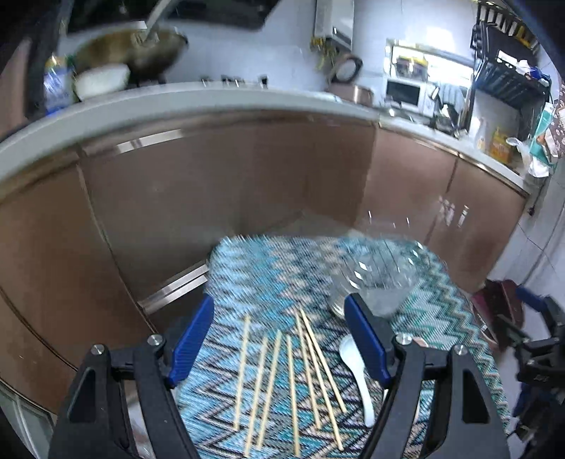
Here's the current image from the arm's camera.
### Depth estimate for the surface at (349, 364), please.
The camera is 10.7 in from the surface at (349, 364).

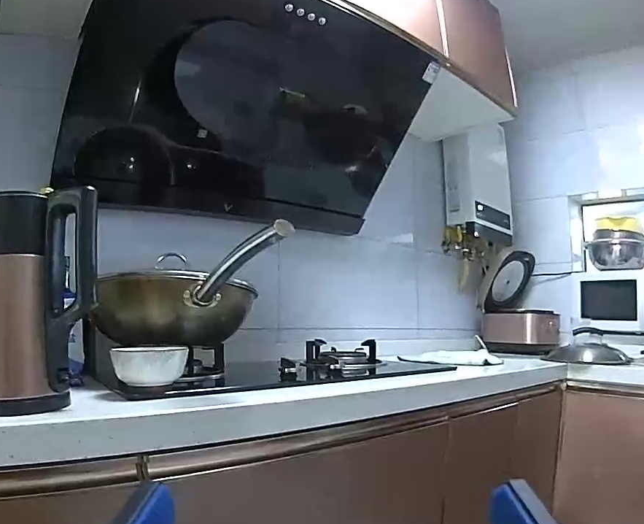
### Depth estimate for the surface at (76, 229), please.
The camera is 18.5 in from the surface at (76, 229).

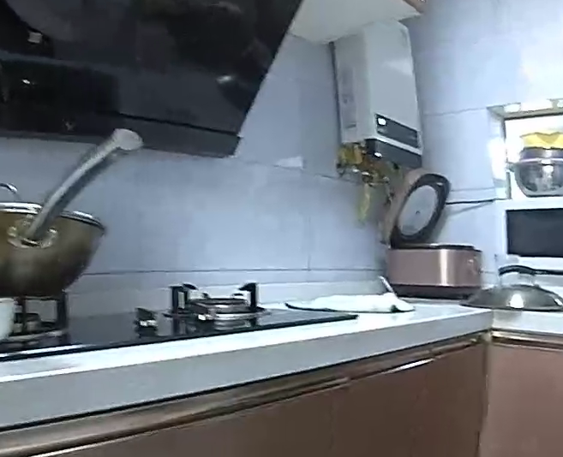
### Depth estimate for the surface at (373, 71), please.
The camera is 66.9 in from the surface at (373, 71).

